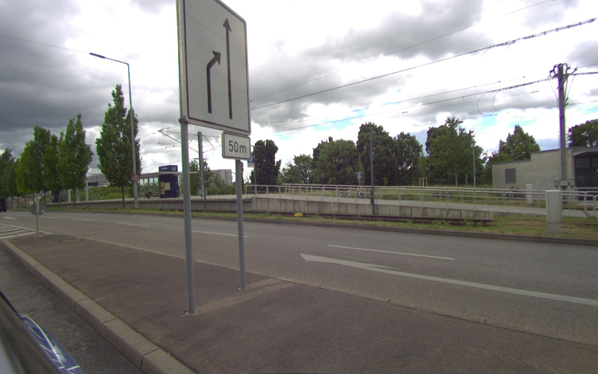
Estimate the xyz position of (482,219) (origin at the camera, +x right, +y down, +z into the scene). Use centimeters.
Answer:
(823, 142, 1358)

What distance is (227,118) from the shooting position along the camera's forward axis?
13.0 ft

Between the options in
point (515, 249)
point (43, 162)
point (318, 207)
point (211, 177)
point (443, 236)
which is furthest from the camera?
point (211, 177)

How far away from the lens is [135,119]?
26749 mm

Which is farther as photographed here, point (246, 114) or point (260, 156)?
point (260, 156)

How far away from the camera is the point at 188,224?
14476 millimetres

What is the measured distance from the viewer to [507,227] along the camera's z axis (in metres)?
10.5

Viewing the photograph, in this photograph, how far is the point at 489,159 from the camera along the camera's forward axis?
36043mm

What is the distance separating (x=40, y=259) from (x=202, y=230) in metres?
5.93

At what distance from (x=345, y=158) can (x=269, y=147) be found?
18.2m

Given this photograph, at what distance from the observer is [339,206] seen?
19.4 m

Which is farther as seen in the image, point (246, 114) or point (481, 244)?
point (481, 244)

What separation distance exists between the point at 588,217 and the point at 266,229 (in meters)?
12.6

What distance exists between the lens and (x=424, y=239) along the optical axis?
28.4 ft

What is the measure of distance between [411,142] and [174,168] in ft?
111

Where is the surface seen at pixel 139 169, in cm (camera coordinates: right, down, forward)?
(-1334, -136, 2681)

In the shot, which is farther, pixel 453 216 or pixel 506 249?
pixel 453 216

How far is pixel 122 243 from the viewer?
9.43 meters

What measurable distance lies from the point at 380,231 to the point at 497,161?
32.7 metres

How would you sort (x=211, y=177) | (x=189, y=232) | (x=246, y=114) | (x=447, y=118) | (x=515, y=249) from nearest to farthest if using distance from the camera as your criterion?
(x=246, y=114), (x=515, y=249), (x=189, y=232), (x=447, y=118), (x=211, y=177)

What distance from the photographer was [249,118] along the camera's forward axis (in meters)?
4.44

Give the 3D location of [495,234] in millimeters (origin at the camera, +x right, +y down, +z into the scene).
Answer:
(5650, 1318, 8703)

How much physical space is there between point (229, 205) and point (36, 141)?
3095 centimetres
